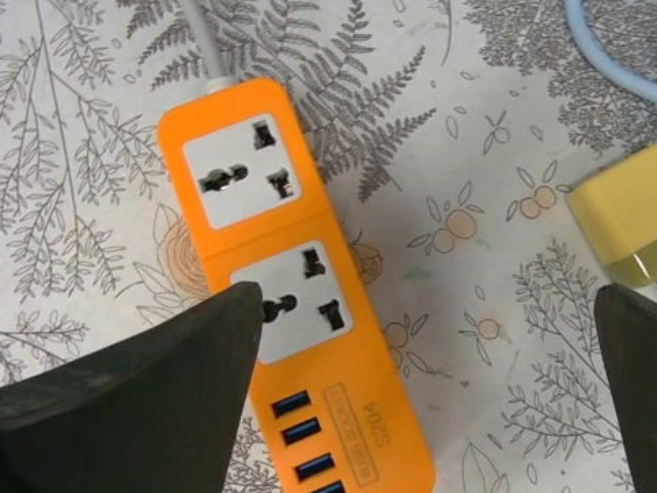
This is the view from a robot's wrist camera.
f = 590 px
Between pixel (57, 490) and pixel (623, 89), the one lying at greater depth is pixel (623, 89).
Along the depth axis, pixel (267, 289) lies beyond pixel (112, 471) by 11.9 centimeters.
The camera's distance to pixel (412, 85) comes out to 24.3 centimeters.
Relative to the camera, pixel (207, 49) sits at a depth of 24.6 centimeters.
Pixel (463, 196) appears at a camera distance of 23.5 centimeters.
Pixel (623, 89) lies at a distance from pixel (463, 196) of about 8.5 centimeters.
